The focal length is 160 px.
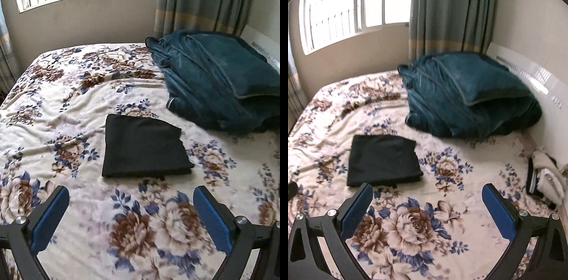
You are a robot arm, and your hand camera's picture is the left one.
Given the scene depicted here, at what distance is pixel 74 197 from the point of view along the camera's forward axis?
0.436 metres

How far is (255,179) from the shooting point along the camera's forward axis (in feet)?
1.712

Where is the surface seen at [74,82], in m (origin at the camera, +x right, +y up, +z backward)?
(-0.348, 0.309, -0.758)

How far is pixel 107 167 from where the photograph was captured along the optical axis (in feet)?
1.594

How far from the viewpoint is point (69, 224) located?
381mm

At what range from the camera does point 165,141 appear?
578mm

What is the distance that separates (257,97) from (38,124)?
0.978 m

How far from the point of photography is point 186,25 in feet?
3.441

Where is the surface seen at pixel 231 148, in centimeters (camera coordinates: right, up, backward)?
(40.6, -3.5, -60.8)

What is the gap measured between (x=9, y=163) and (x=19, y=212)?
0.220 m

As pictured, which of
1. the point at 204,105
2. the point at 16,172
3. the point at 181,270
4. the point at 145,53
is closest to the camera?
the point at 181,270

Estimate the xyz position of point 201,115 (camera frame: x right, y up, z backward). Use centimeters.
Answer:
(26.4, 10.6, -63.5)

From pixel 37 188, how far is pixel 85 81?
0.580 metres

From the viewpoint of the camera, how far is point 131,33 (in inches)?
46.14

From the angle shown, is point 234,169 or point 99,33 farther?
point 99,33

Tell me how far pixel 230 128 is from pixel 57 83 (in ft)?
2.907

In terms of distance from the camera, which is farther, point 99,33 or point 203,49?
point 99,33

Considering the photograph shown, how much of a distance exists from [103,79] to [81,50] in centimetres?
47.6

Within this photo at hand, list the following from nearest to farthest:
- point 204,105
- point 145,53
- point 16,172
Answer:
point 16,172 < point 204,105 < point 145,53

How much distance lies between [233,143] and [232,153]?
56 mm

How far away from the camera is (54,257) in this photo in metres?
0.307

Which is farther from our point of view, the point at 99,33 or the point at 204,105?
the point at 99,33

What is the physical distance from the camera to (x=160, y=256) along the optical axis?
353 mm
